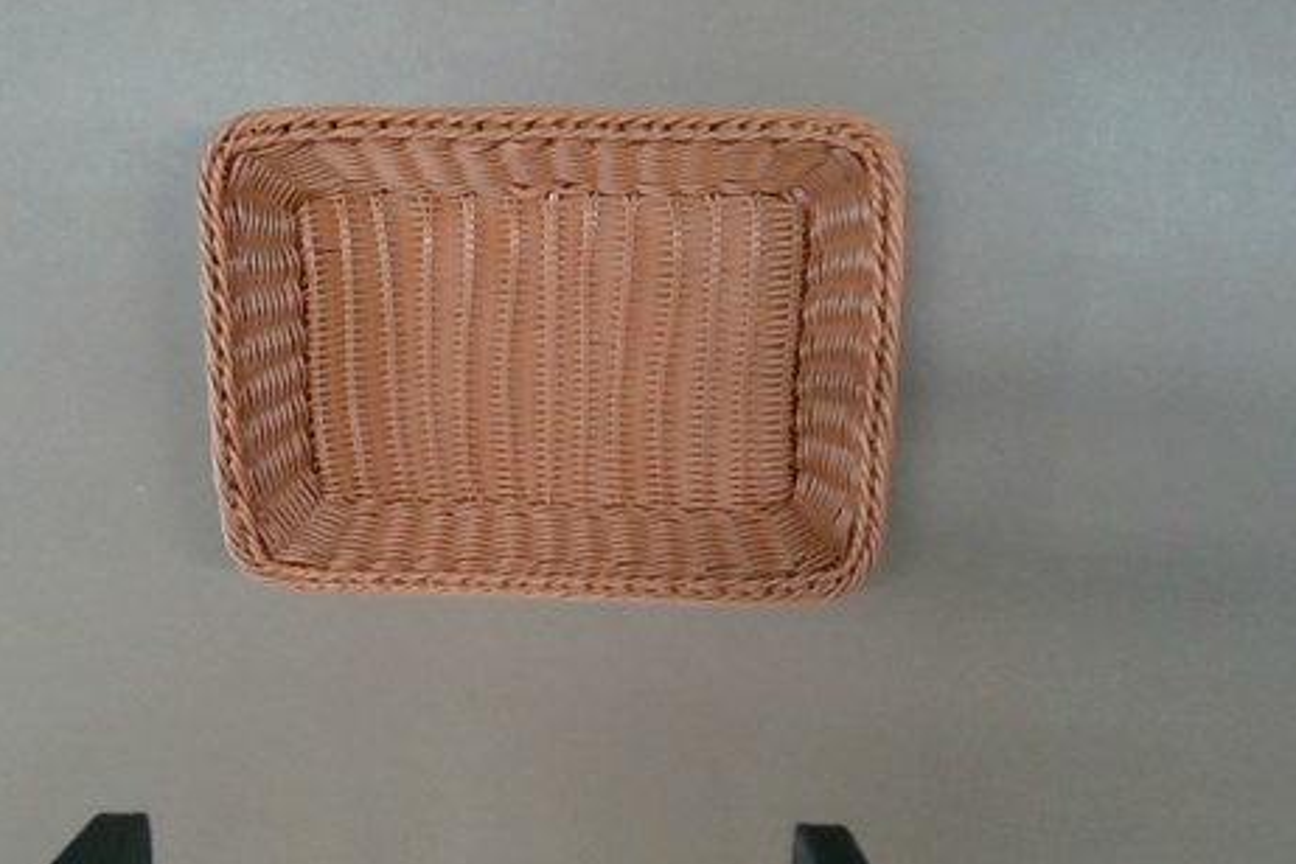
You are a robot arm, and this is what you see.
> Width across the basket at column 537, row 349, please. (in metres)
0.242 metres or so.
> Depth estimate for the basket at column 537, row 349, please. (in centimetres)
I'd estimate 60.5 centimetres.
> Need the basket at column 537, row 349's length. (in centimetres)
Approximately 34.5 centimetres.
